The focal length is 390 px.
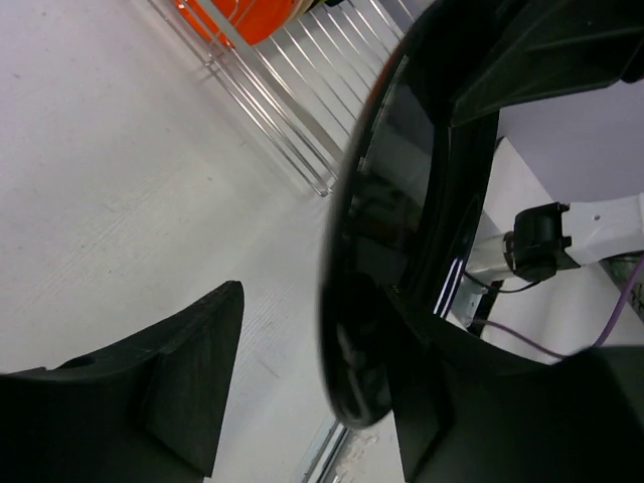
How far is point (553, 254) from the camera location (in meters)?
0.465

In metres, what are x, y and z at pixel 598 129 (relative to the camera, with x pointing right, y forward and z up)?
(0.460, 0.654, 0.198)

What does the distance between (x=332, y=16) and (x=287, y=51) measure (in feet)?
0.392

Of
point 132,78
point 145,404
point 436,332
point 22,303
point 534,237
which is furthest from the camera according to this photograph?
point 534,237

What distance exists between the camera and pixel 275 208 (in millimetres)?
452

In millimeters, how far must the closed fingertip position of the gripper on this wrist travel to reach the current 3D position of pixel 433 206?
71

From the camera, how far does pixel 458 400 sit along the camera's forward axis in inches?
2.43

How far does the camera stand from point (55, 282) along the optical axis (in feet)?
1.056

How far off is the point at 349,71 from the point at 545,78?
449mm

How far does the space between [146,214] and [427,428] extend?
1.166 feet

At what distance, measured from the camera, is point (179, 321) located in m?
0.102

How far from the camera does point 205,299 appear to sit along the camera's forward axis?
12.2 cm

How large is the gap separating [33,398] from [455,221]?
175 mm

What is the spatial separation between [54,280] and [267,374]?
8.32 inches

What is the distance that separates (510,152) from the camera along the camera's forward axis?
0.743m

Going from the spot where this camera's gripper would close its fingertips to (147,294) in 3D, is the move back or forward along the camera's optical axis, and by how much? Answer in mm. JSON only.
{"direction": "forward", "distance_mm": 209}

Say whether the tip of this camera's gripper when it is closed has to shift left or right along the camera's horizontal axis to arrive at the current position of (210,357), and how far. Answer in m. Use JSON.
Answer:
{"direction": "left", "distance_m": 0.026}

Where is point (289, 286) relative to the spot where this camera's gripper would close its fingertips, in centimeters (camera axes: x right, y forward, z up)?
(-3.4, 29.2, -2.8)

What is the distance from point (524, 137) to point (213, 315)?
768 millimetres

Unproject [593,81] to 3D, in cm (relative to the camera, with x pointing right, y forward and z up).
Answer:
(11.4, 16.5, 7.1)

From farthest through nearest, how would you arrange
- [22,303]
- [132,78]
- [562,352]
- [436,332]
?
[562,352] → [132,78] → [22,303] → [436,332]

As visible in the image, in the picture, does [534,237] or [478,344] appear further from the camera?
[534,237]

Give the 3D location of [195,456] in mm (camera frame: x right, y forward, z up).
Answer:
(-32, 98, -53)

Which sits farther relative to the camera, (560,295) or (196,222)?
(560,295)

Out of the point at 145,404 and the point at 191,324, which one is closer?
the point at 145,404

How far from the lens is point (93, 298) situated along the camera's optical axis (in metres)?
0.334

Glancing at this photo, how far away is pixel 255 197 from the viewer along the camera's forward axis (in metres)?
0.441
